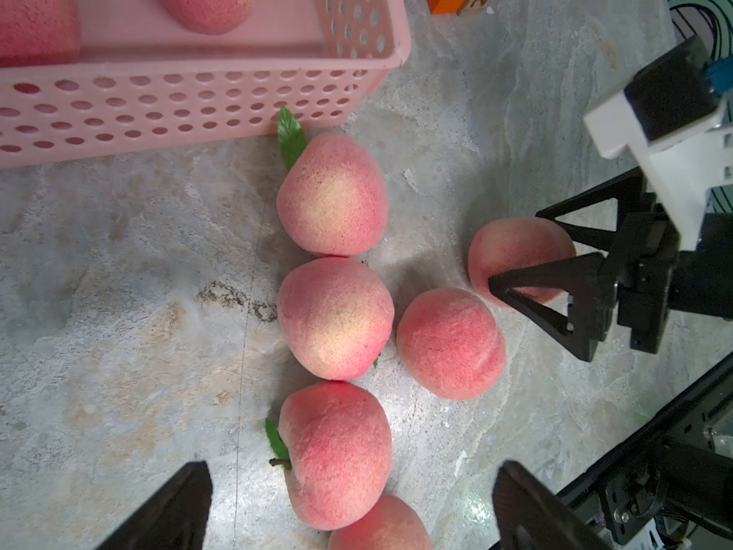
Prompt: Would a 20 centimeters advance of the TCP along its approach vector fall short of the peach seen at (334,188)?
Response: No.

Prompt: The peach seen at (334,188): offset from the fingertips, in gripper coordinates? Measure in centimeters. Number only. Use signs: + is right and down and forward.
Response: -0.9, -5.4, 13.1

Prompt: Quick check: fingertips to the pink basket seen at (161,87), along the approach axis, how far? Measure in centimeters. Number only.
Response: 12.3

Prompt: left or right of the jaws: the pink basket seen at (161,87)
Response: left

